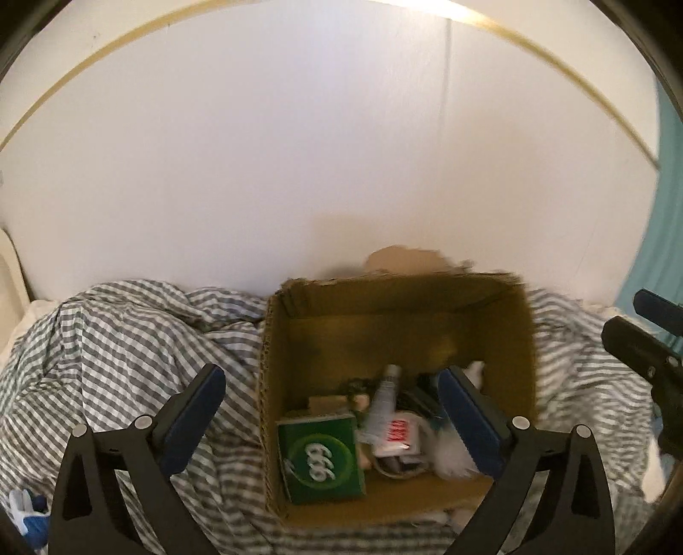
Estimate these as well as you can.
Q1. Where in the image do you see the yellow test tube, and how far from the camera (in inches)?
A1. I can't tell, because I don't see any yellow test tube.

